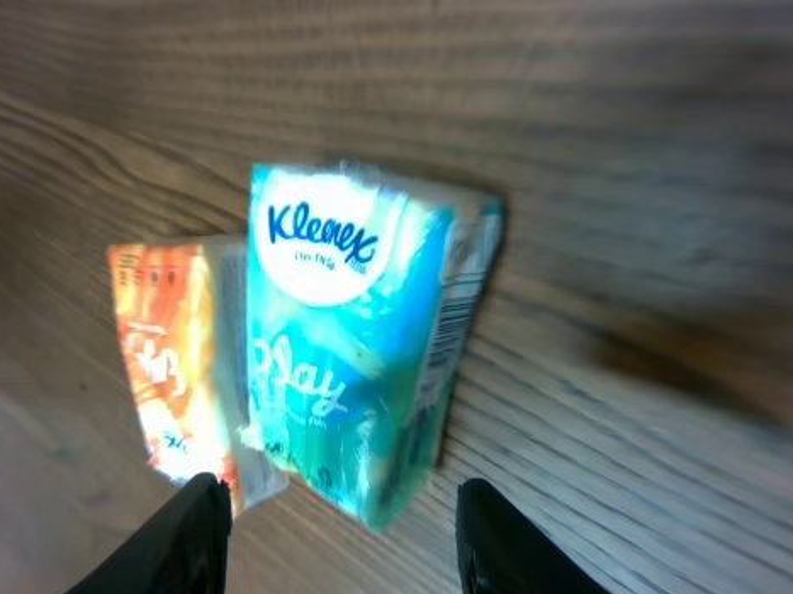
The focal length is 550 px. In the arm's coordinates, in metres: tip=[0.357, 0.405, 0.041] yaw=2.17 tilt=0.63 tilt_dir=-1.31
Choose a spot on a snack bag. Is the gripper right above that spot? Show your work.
Snack bag: at (177, 280)
Going straight down, the gripper lands at: (460, 415)
Gap right in the image: about -0.070 m
Gap up in the image: about 0.029 m
Image right, in the arm's axes = (cos(yaw), sin(yaw)) = (cos(2.17), sin(2.17)) = (-0.564, 0.826)
Image up, in the arm's axes = (-sin(yaw), cos(yaw)) = (-0.826, -0.564)
Move = gap right * image right + gap up * image up = -0.070 * (-0.564, 0.826) + 0.029 * (-0.826, -0.564) = (0.016, -0.074) m
Target = tip + move = (0.357, 0.405) + (0.016, -0.074) = (0.373, 0.331) m
Length of the move = sqrt(0.016^2 + (-0.074)^2) = 0.076 m
Lined up (within 0.02 m)? 0.076 >= 0.02, so no
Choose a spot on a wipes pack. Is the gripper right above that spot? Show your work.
Wipes pack: at (372, 240)
Going straight down, the gripper lands at: (460, 415)
Gap right in the image: about -0.010 m
Gap up in the image: about 0.043 m
Image right, in the arm's axes = (cos(yaw), sin(yaw)) = (cos(2.17), sin(2.17)) = (-0.564, 0.826)
Image up, in the arm's axes = (-sin(yaw), cos(yaw)) = (-0.826, -0.564)
Move = gap right * image right + gap up * image up = -0.010 * (-0.564, 0.826) + 0.043 * (-0.826, -0.564) = (-0.030, -0.033) m
Target = tip + move = (0.357, 0.405) + (-0.030, -0.033) = (0.327, 0.372) m
Length of the move = sqrt((-0.030)^2 + (-0.033)^2) = 0.045 m
Lined up (within 0.02 m)? 0.045 >= 0.02, so no
